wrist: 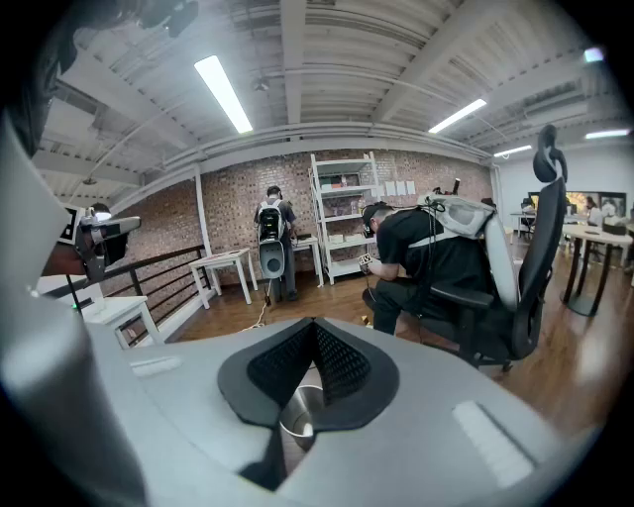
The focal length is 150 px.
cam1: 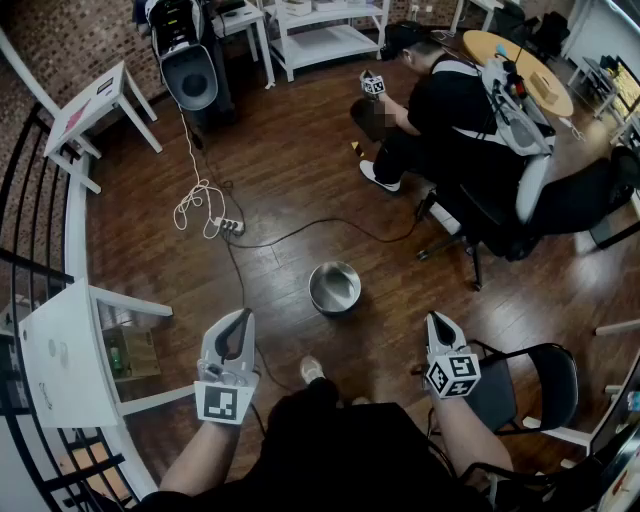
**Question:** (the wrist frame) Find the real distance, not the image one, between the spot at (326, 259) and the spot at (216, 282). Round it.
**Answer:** About 1.9 metres.

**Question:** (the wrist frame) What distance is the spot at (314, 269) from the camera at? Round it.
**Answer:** About 2.6 metres.

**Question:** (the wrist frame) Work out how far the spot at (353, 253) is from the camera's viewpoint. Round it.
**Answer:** About 2.6 metres.

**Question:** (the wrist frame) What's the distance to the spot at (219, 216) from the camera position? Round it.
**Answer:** About 2.3 metres.

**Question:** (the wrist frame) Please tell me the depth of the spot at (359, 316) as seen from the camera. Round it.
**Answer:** About 1.3 metres.

